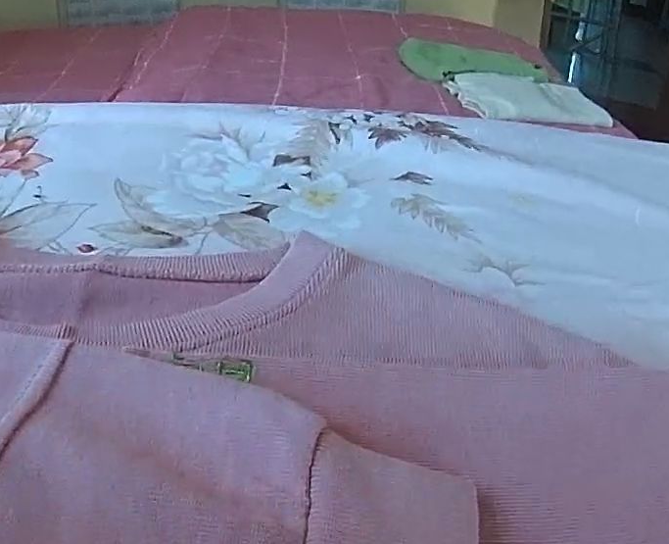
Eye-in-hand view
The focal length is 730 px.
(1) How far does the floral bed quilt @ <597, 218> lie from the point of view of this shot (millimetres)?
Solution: Close to 400 mm.
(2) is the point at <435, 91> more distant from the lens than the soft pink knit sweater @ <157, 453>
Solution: Yep.
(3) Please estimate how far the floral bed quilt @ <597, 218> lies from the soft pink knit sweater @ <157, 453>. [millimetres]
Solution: Roughly 290 mm in a straight line.
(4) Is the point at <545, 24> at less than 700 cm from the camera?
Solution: Yep.
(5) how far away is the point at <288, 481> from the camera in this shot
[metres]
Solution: I'd say 0.211 m.
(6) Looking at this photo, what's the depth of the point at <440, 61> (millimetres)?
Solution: The point at <440, 61> sits about 1506 mm away.
